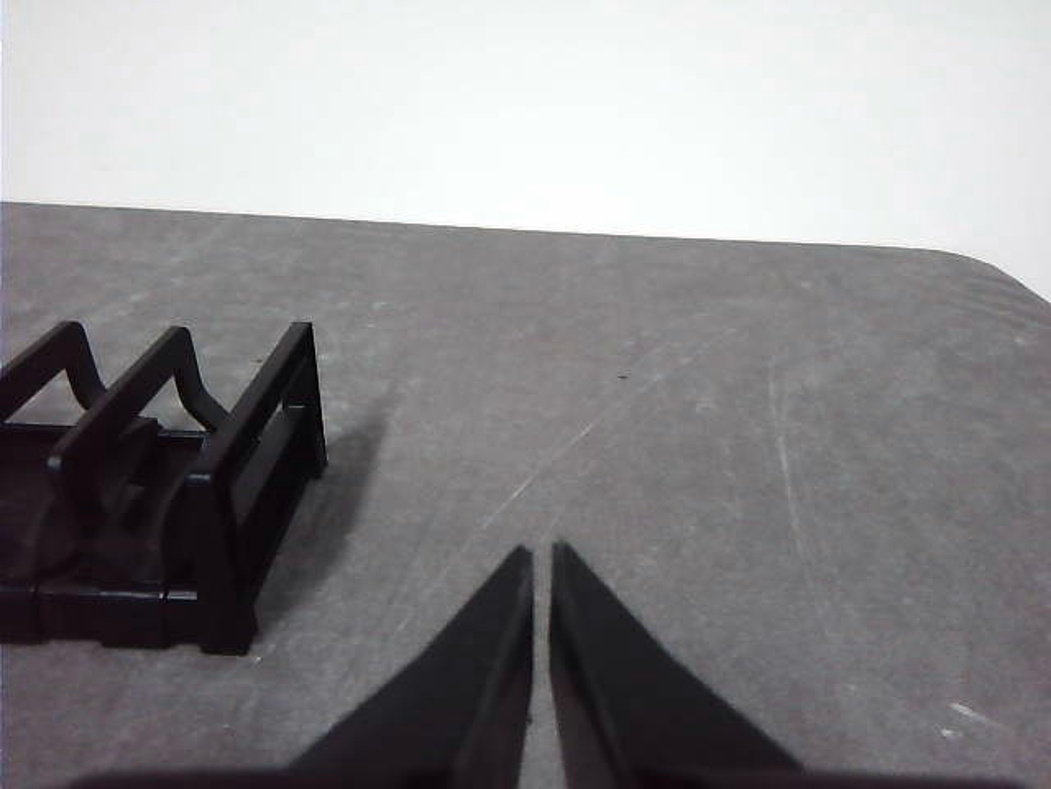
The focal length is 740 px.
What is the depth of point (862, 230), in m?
0.718
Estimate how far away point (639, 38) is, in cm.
63.8
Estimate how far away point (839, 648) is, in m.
0.285
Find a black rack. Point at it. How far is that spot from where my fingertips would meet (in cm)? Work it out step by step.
Where the fingertips would meet: pixel (544, 570), depth ≈ 12.3 cm
Black rack: pixel (158, 533), depth ≈ 30.4 cm
Ahead = object depth - fingertip depth = 30.4 - 12.3 = 18.1 cm
Right of the fingertips ≈ -15.6 cm
Down from the fingertips ≈ 2.8 cm
Total distance = √(ahead² + right² + down²) = √(18.1² + (-15.6)² + 2.8²) = 24.1 cm
